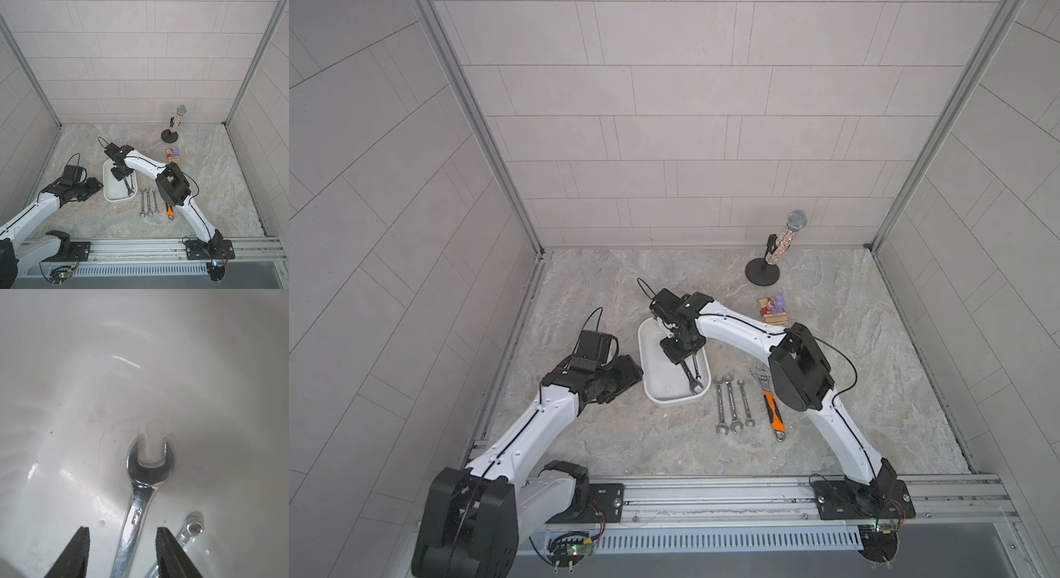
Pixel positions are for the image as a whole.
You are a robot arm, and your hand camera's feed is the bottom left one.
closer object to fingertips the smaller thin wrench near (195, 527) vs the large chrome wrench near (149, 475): The large chrome wrench
